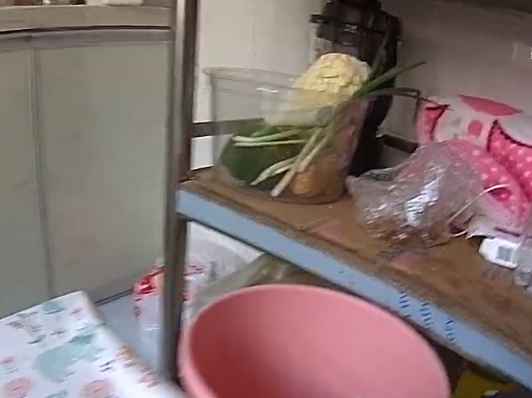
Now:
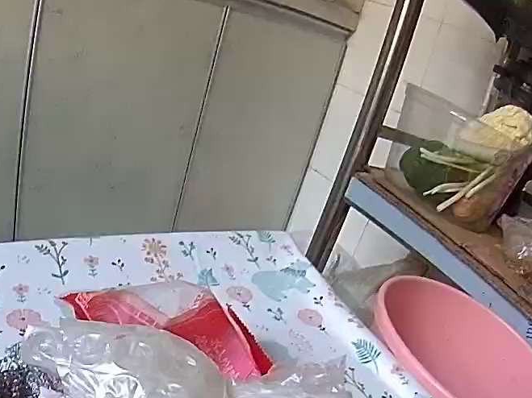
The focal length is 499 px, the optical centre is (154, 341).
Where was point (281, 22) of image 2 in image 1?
[94, 45]
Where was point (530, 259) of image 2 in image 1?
[384, 218]
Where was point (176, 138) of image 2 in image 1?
[21, 196]
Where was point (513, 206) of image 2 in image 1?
[371, 158]
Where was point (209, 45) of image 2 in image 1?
[25, 93]
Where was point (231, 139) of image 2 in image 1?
[78, 178]
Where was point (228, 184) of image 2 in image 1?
[91, 222]
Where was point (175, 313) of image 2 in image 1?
out of view
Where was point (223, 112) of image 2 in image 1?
[60, 154]
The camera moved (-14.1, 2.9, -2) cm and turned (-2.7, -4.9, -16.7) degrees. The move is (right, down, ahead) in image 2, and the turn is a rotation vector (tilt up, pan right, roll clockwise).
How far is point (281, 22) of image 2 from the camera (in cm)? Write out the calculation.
In image 1: (94, 45)
Lens distortion: too large to triangulate
Depth ~ 92.7 cm
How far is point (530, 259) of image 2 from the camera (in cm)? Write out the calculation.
In image 1: (384, 218)
Lens distortion: too large to triangulate
Depth ~ 46.7 cm
